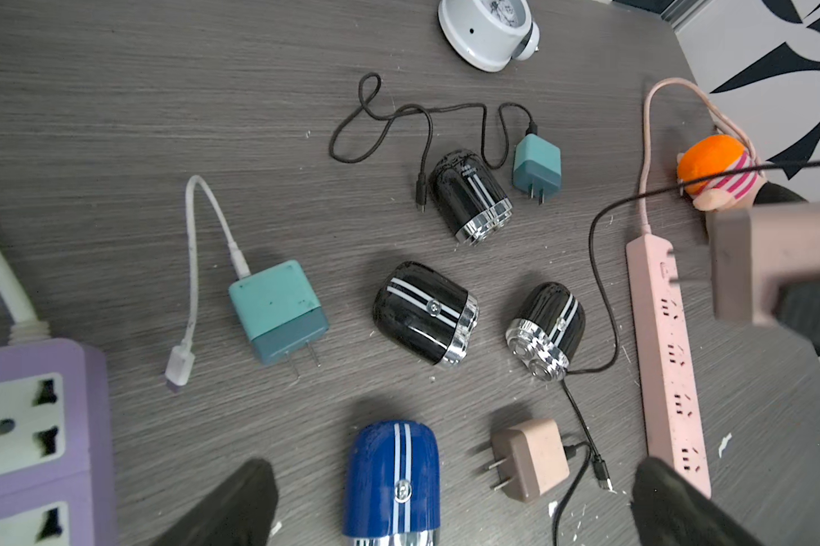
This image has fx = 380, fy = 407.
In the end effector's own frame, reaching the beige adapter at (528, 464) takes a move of 5.6 cm right, 14.1 cm down and 11.1 cm forward.
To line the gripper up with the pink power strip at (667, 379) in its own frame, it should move 20.1 cm right and 15.3 cm down.
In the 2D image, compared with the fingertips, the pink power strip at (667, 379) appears higher.
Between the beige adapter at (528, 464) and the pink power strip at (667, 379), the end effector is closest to the beige adapter.
